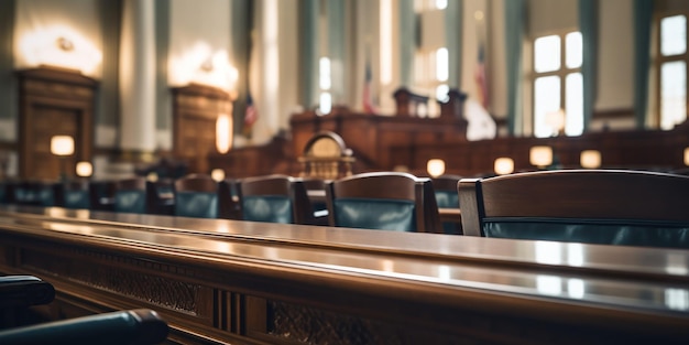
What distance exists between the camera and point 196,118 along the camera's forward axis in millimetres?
11867

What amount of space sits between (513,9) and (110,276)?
11.6 m

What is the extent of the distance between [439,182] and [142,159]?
9016mm

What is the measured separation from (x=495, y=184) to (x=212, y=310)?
59cm

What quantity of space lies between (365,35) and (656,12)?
647cm

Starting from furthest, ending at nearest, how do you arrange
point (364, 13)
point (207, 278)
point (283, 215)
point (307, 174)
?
point (364, 13)
point (307, 174)
point (283, 215)
point (207, 278)

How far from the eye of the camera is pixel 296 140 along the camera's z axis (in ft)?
29.0

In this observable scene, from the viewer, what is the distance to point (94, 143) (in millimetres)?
10359

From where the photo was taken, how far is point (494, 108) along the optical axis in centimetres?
1156

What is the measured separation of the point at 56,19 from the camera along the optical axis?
9750 millimetres

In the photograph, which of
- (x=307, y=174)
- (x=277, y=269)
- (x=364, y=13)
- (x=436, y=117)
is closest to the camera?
(x=277, y=269)

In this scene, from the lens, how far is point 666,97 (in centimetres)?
997

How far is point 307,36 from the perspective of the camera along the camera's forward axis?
13.4 m

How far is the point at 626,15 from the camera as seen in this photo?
33.3 ft

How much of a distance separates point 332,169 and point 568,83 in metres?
7.98

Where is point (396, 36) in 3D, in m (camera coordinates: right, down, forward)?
(1.33, -3.45, 13.29)

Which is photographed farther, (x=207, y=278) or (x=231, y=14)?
(x=231, y=14)

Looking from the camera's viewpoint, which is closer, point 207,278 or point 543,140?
point 207,278

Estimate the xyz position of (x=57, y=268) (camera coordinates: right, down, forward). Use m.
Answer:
(-0.74, 0.25, 1.35)

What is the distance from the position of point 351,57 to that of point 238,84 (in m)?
3.08

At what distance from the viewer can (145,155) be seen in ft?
34.7

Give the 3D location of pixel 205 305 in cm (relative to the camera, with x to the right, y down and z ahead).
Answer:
(-25, 24, 93)

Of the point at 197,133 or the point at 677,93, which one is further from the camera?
the point at 197,133
